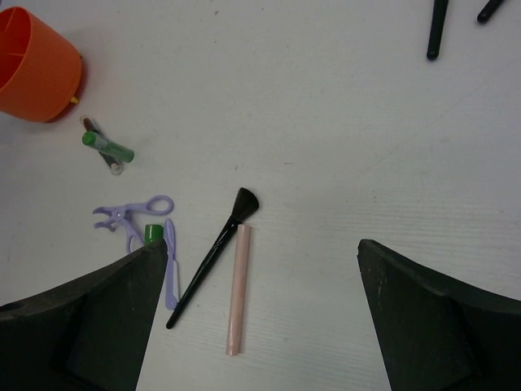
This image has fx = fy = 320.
Prompt: If someone wants to set a spoon beside the black brush at column 213, row 254 on the same side as the gripper, which side, left or right, in the camera's view should they use?
Response: right

Prompt: Were this image turned on its side counterclockwise, would the green tube at column 153, row 234 be shown above or below the pink stick at column 238, row 289?
Response: below

Prompt: To drag the green tube at column 153, row 234 away from the centre of the photo, which way should it be pulled, right or left?
Response: left

